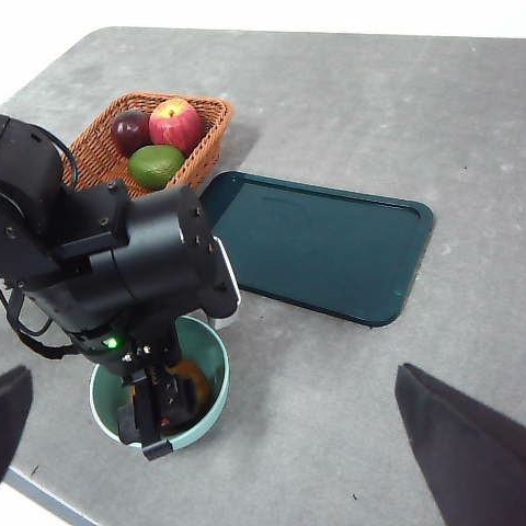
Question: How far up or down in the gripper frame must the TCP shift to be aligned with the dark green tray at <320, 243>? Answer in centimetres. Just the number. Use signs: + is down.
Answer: 10.2

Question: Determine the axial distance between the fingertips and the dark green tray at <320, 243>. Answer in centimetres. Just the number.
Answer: 39.7

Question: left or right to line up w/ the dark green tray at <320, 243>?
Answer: right

